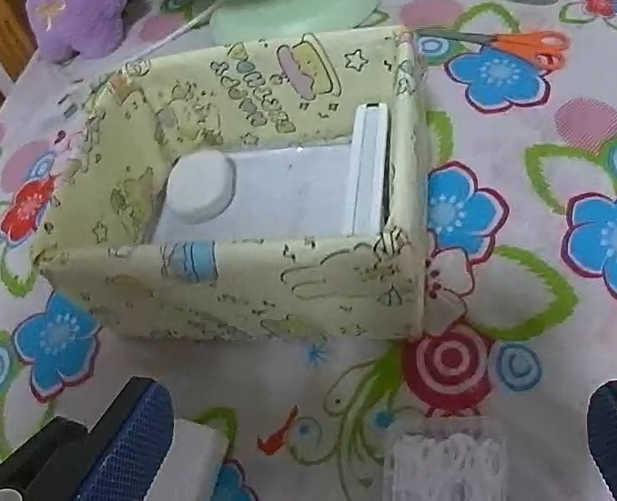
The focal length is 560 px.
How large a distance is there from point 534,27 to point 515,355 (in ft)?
0.972

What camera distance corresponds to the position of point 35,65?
0.600 meters

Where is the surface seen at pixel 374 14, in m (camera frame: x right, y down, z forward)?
(0.057, -0.216, 0.478)

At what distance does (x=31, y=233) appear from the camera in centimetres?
43.1

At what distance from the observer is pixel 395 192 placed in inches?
9.24

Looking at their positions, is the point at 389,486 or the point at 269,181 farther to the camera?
the point at 269,181

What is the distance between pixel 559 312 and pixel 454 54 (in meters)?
0.240

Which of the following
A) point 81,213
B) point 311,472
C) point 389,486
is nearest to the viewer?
point 389,486

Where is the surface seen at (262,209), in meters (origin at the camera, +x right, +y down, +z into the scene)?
(-0.030, -0.027, 0.367)

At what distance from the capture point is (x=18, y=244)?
0.429m

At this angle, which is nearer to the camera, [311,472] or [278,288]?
[278,288]

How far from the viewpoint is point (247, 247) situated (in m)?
0.237

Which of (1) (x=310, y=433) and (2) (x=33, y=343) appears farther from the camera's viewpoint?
(2) (x=33, y=343)

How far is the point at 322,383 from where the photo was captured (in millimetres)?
300

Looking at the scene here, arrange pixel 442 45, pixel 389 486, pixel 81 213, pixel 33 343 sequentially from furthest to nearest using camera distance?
pixel 442 45 > pixel 33 343 > pixel 81 213 > pixel 389 486

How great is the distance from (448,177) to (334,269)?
0.497 feet

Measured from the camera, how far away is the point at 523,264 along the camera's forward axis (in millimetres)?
306

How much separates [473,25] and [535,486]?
14.52 inches

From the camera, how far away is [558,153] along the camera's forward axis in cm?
34.2

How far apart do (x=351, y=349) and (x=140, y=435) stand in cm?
21.3

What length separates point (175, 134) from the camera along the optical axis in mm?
390

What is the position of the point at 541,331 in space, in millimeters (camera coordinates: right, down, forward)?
(124, 45, 281)

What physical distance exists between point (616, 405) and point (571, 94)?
338 mm
